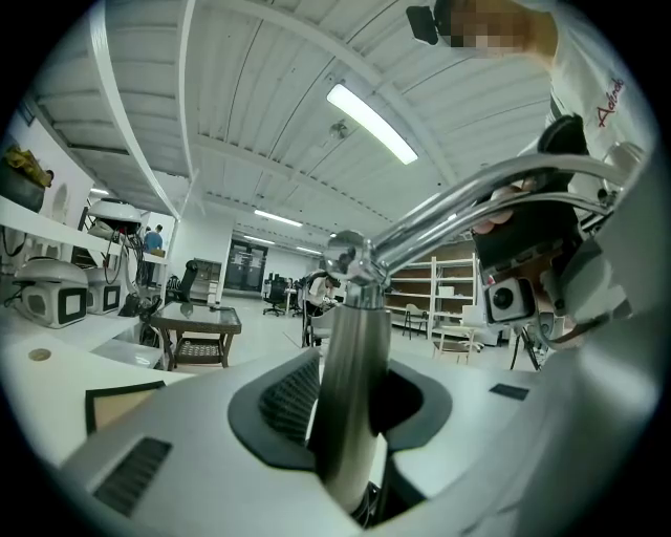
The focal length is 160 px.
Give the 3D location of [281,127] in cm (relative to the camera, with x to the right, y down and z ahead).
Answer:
(-65.2, -177.3, 159.3)

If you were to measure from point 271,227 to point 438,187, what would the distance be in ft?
14.12

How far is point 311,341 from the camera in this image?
1.66 meters

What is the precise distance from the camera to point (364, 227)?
4459 millimetres

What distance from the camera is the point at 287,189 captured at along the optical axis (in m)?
3.01

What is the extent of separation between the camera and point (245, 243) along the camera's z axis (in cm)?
442.3

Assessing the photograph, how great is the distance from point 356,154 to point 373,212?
5.651ft

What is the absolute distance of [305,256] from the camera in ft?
16.26

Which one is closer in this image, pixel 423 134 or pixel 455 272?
pixel 423 134

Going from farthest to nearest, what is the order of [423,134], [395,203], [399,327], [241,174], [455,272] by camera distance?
[399,327], [455,272], [395,203], [241,174], [423,134]

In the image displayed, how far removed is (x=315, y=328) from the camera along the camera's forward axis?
5.656 ft

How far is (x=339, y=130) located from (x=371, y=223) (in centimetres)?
310.3

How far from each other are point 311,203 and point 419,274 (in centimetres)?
346.4

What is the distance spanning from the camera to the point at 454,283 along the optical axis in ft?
11.68

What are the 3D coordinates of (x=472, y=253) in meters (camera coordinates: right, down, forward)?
(3.563, -0.322, 3.274)

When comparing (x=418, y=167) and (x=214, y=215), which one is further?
(x=214, y=215)

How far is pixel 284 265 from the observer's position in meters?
4.61

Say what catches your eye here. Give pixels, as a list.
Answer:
- ball joint [346,253]
